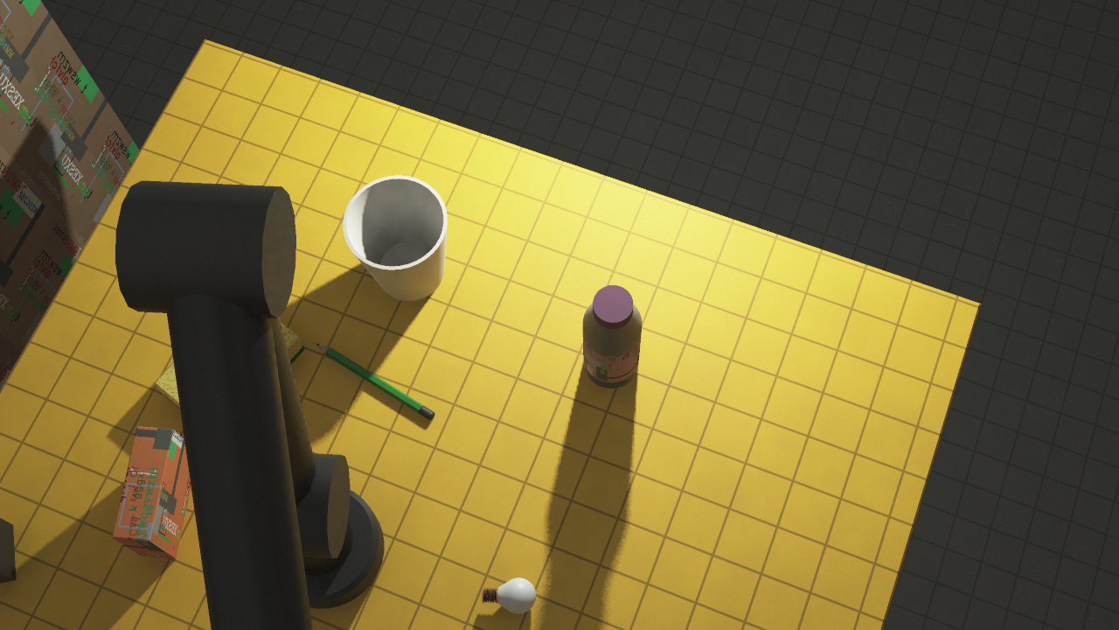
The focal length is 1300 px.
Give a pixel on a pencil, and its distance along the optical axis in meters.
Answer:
(378,382), 1.068 meters

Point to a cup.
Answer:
(399,234)

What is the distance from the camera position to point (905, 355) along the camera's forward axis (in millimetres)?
1073

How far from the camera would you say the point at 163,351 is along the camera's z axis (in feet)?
3.579

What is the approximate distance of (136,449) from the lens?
38.97 inches

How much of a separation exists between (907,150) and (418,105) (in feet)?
2.378

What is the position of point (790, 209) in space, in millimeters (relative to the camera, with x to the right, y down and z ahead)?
(332, -151, 1871)

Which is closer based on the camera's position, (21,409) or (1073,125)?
(21,409)

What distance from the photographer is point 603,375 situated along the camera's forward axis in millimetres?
1042

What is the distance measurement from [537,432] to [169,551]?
0.988 feet

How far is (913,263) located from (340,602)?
111.1 cm

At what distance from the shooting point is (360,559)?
0.986m

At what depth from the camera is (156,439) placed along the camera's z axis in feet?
3.255

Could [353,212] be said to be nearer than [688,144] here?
Yes

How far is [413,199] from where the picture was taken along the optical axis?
106.3 cm

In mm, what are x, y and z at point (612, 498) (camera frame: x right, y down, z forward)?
(42, 146, 1035)

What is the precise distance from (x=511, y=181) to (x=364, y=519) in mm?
328

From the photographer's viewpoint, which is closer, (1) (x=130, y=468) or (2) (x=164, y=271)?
(2) (x=164, y=271)

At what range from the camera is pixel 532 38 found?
6.529 ft
